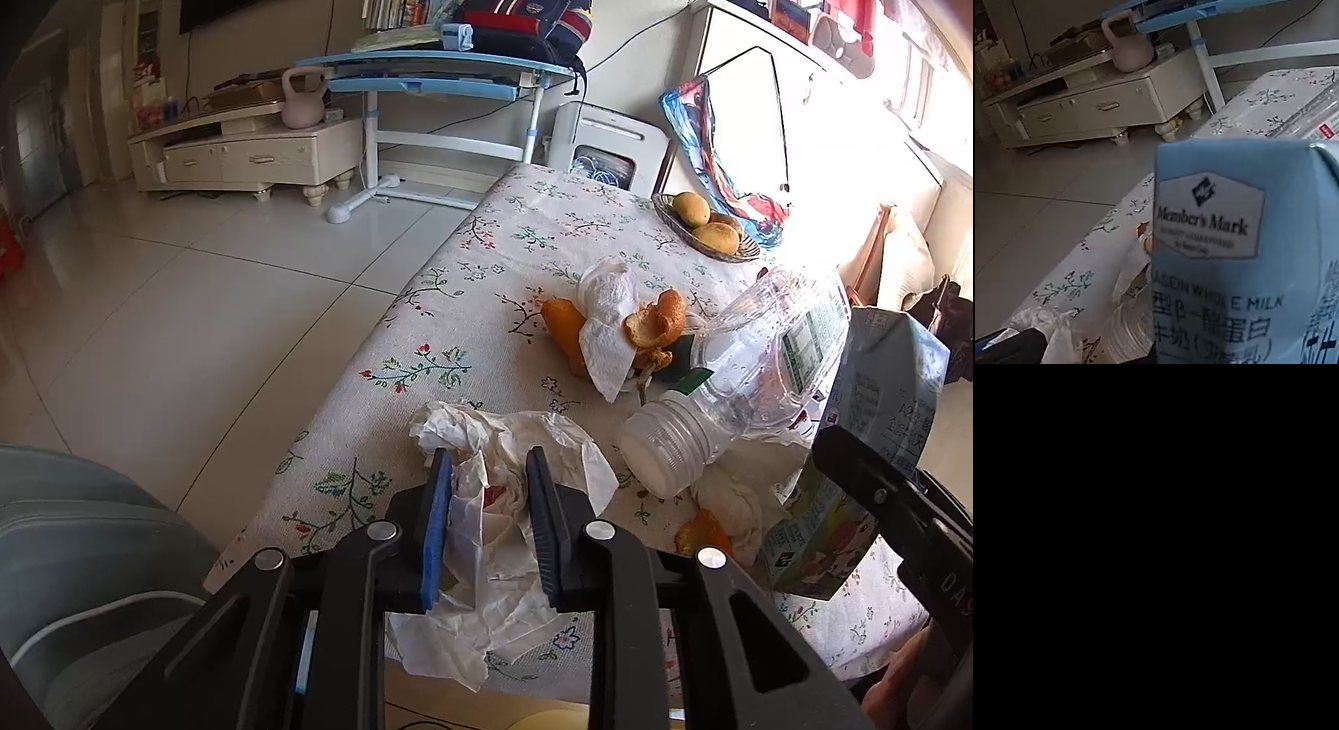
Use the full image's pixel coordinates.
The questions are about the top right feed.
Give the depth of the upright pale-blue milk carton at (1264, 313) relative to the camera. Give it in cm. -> The upright pale-blue milk carton at (1264, 313) is at a depth of 6.8 centimetres.
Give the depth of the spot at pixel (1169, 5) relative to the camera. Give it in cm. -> The spot at pixel (1169, 5) is at a depth of 117.0 centimetres.
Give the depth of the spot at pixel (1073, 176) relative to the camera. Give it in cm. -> The spot at pixel (1073, 176) is at a depth of 176.8 centimetres.
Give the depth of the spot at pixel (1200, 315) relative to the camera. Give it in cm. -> The spot at pixel (1200, 315) is at a depth of 7.4 centimetres.
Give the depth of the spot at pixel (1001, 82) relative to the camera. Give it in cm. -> The spot at pixel (1001, 82) is at a depth of 243.8 centimetres.
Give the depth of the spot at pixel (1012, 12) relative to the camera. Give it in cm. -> The spot at pixel (1012, 12) is at a depth of 242.6 centimetres.
